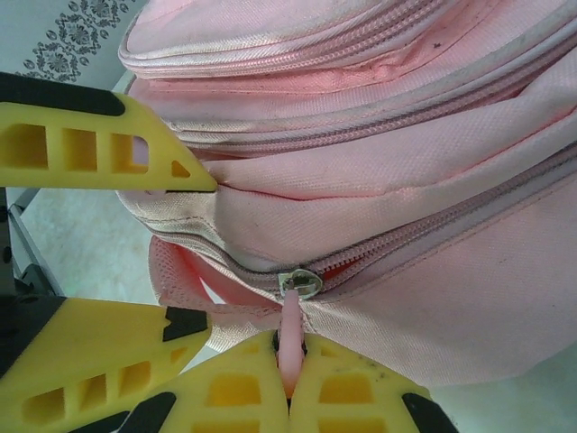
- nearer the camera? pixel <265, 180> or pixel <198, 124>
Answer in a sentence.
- Of pixel <265, 180> and pixel <198, 124>, the lower depth value goes to pixel <265, 180>.
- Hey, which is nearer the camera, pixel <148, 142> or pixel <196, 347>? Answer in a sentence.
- Pixel <148, 142> and pixel <196, 347> differ in depth, and the closer of them is pixel <148, 142>.
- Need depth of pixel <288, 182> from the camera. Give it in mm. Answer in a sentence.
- Judging by eye, pixel <288, 182> is 104 millimetres from the camera.
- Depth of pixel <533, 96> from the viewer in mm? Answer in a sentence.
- Pixel <533, 96> is at a depth of 95 millimetres.
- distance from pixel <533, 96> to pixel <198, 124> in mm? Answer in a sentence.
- The 3D distance between pixel <533, 96> and pixel <198, 124> comes to 104 millimetres.
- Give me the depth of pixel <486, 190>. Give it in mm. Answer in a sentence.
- Judging by eye, pixel <486, 190> is 103 millimetres from the camera.
